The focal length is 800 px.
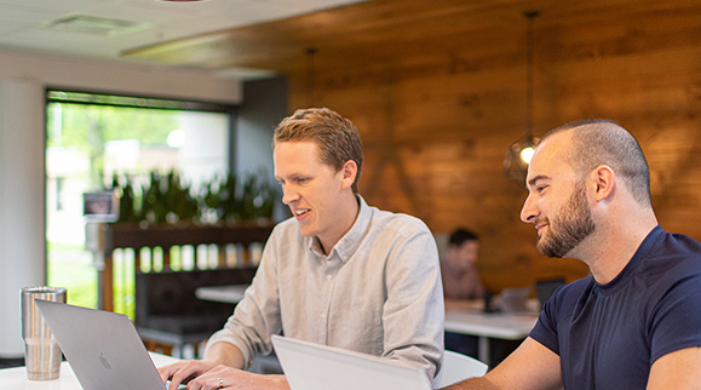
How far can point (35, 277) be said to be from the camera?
20.5 feet

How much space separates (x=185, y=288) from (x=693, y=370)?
480 centimetres

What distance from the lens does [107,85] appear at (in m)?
6.73

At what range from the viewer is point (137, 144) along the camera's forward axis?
7135 mm

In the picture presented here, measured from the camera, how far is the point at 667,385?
120 centimetres

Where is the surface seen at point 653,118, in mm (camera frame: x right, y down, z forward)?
(1861, -472, 4944)

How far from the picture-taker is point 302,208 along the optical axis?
2072mm

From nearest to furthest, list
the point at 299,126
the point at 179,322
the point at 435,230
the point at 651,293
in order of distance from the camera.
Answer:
the point at 651,293 < the point at 299,126 < the point at 179,322 < the point at 435,230

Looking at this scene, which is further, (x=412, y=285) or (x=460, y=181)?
(x=460, y=181)

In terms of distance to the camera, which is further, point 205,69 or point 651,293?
point 205,69

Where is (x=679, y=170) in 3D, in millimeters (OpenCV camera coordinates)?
(1981, -149, 4834)

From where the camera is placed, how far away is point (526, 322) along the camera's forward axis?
3857mm

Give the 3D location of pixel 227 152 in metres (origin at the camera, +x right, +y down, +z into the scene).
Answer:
(-1.19, -0.41, 7.67)

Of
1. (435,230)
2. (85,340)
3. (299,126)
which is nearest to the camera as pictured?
(85,340)

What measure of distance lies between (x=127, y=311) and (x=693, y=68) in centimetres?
472

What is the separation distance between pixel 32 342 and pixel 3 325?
180 inches

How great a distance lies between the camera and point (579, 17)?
4992 millimetres

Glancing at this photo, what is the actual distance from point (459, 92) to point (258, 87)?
7.19 ft

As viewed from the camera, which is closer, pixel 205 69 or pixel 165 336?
pixel 165 336

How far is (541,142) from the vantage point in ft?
4.91

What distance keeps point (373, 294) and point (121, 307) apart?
5.25 metres

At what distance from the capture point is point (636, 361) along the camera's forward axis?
4.44 ft

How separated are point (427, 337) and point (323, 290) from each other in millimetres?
374
